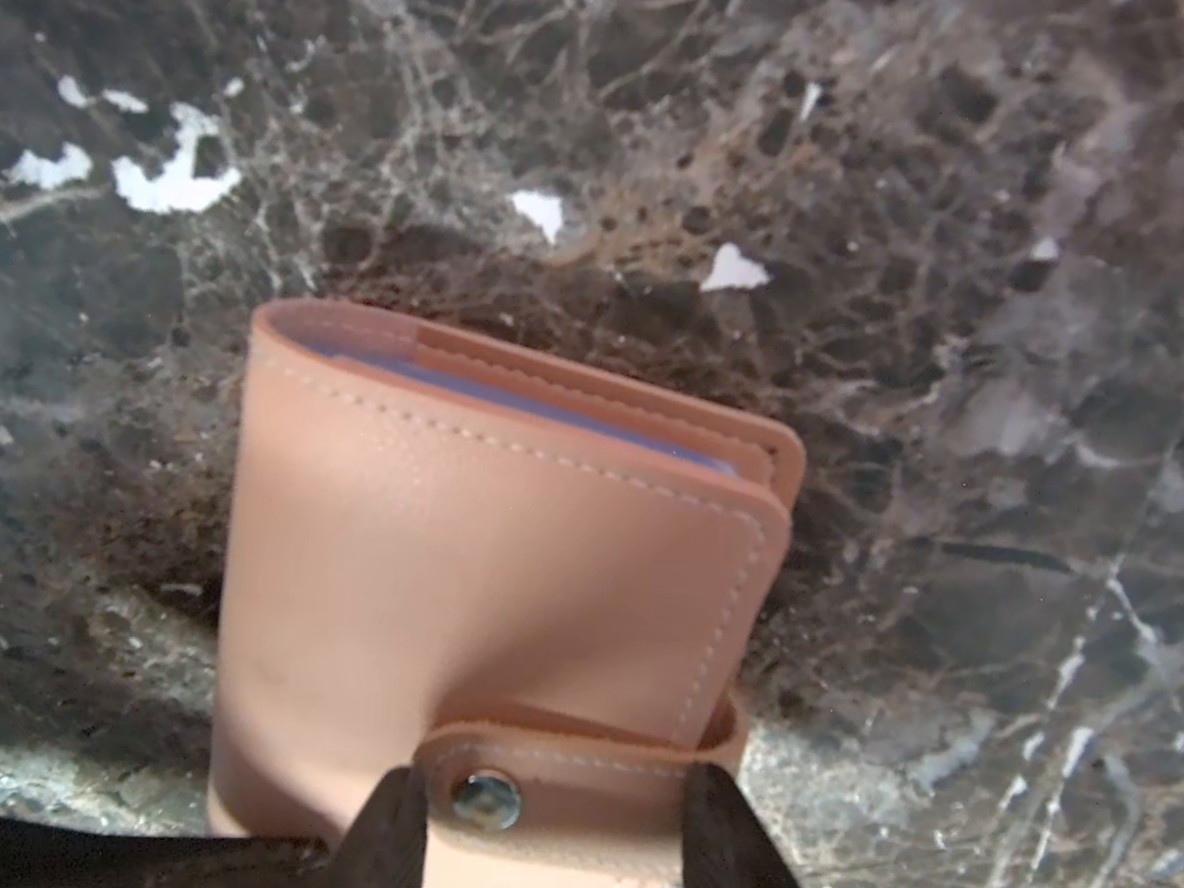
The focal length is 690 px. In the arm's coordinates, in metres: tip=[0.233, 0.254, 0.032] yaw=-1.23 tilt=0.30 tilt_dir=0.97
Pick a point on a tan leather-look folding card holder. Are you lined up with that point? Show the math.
Tan leather-look folding card holder: at (511, 527)
Going straight down, the gripper lands at: (551, 798)
Error right in the picture ≈ -0.005 m
Error up in the picture ≈ 0.037 m
Picture right, in the arm's axes = (cos(yaw), sin(yaw)) = (cos(-1.23), sin(-1.23)) = (0.334, -0.942)
Picture up, in the arm's axes = (-sin(yaw), cos(yaw)) = (0.942, 0.334)
Move = error right × picture right + error up × picture up = -0.005 × (0.334, -0.942) + 0.037 × (0.942, 0.334) = (0.033, 0.017) m
Goal = tip + move = (0.233, 0.254) + (0.033, 0.017) = (0.266, 0.271) m
Length of the move = √(0.033² + 0.017²) = 0.037 m
Lined up (within 0.02 m)? 0.037 ≥ 0.02, so no
